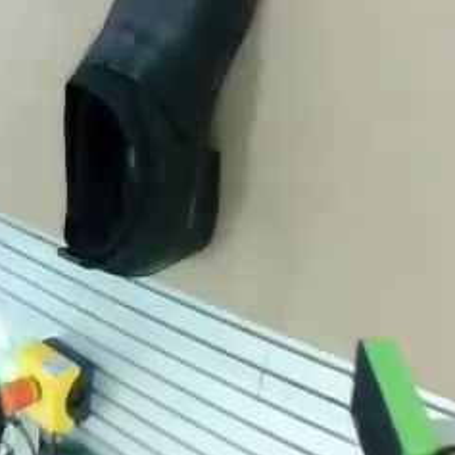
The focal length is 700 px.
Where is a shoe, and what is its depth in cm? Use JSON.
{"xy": [150, 75], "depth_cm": 36.7}
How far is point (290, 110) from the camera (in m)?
0.40
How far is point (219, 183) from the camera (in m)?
0.44
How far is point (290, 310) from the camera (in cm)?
41.8
